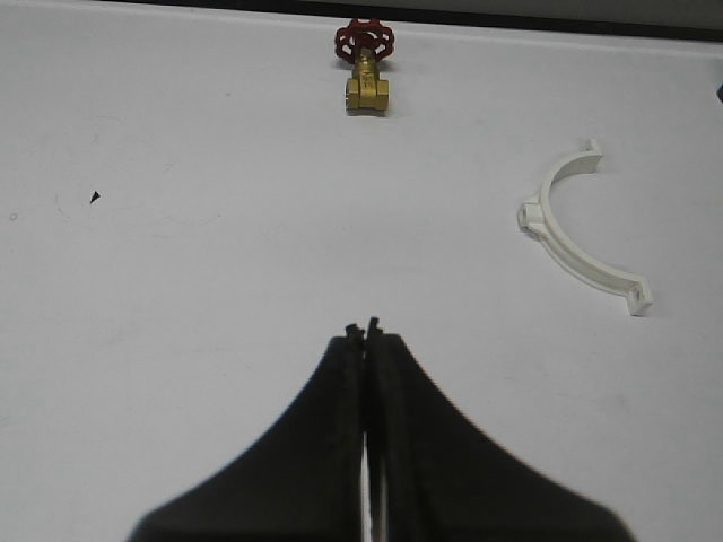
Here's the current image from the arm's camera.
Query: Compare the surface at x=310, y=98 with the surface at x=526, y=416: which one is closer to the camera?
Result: the surface at x=526, y=416
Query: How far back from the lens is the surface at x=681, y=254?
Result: 41.9 centimeters
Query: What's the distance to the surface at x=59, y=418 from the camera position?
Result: 30.8 centimeters
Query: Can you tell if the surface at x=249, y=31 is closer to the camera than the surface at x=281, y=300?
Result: no
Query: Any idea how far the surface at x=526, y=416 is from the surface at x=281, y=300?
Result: 16.8 centimeters
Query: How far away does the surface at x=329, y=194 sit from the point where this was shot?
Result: 41.6 centimeters
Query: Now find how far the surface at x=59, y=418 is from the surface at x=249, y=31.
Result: 36.4 centimeters
